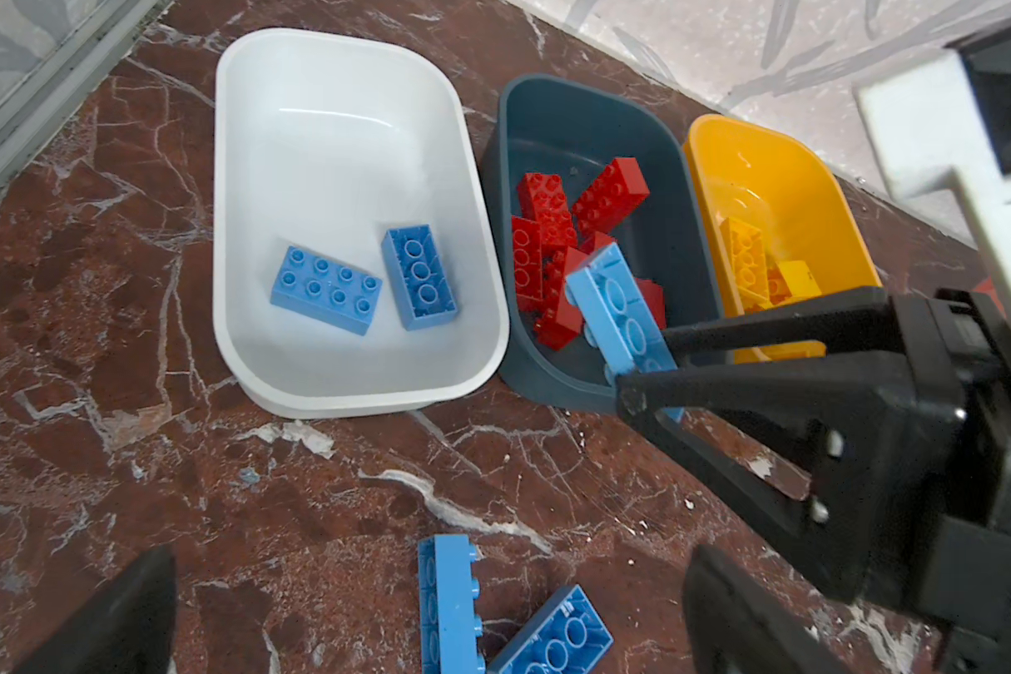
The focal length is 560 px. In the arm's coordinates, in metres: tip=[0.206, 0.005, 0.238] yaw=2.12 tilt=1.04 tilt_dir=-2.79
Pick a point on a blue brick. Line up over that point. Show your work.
Blue brick: pixel (562, 644)
Spot straight below the gripper: (279, 615)
Gap right in the image ≈ 0.146 m
Gap up in the image ≈ -0.014 m
Image right, in the arm's axes = (cos(yaw), sin(yaw)) = (cos(2.12), sin(2.12)) = (-0.522, 0.853)
Image up, in the arm's axes = (-sin(yaw), cos(yaw)) = (-0.853, -0.522)
Move = gap right * image right + gap up * image up = 0.146 * (-0.522, 0.853) + (-0.014) * (-0.853, -0.522) = (-0.064, 0.132) m
Goal = tip + move = (0.206, 0.005) + (-0.064, 0.132) = (0.142, 0.137) m
Length of the move = sqrt((-0.064)^2 + 0.132^2) = 0.147 m
Lined up to begin with (within 0.02 m)? 0.147 >= 0.02, so no
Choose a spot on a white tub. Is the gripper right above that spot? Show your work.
White tub: pixel (345, 158)
Spot straight below the gripper: (279, 615)
Gap right in the image ≈ 0.014 m
Gap up in the image ≈ 0.278 m
Image right, in the arm's axes = (cos(yaw), sin(yaw)) = (cos(2.12), sin(2.12)) = (-0.522, 0.853)
Image up, in the arm's axes = (-sin(yaw), cos(yaw)) = (-0.853, -0.522)
Move = gap right * image right + gap up * image up = 0.014 * (-0.522, 0.853) + 0.278 * (-0.853, -0.522) = (-0.244, -0.133) m
Goal = tip + move = (0.206, 0.005) + (-0.244, -0.133) = (-0.038, -0.128) m
Length of the move = sqrt((-0.244)^2 + (-0.133)^2) = 0.278 m
Lined up (within 0.02 m)? 0.278 >= 0.02, so no
